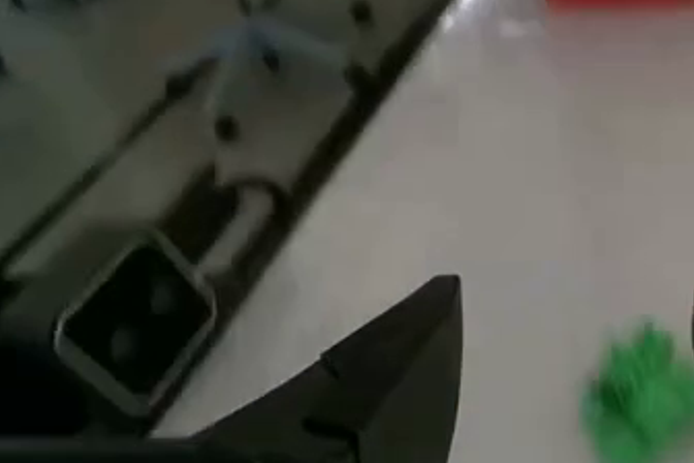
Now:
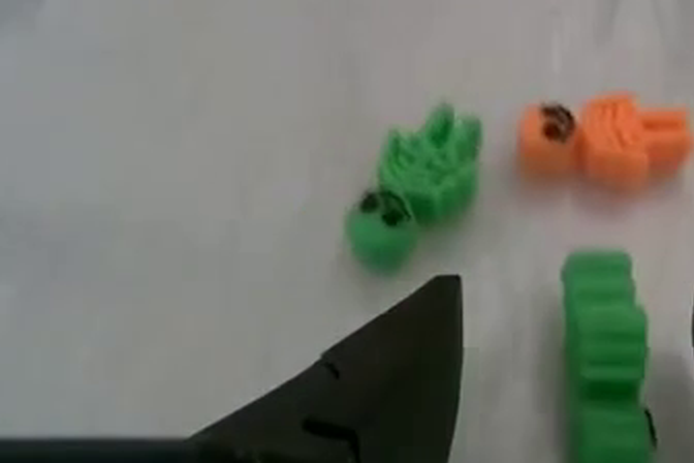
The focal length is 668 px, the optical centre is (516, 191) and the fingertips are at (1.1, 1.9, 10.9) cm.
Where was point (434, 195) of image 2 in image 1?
[636, 391]
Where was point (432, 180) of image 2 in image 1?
[636, 380]
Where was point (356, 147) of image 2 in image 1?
[584, 339]
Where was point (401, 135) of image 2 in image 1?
[618, 346]
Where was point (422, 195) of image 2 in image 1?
[628, 390]
